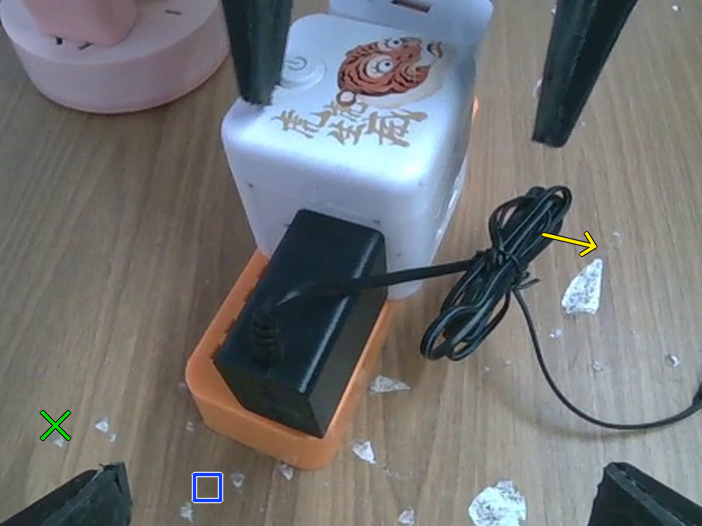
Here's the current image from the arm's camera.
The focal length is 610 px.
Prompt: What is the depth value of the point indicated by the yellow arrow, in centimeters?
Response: Roughly 24.6 centimeters from the viewpoint.

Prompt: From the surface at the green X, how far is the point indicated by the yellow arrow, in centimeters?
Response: 21.2 centimeters

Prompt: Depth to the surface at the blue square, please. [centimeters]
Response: About 19.3 centimeters from the camera.

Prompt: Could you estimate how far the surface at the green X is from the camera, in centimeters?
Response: About 20.4 centimeters.

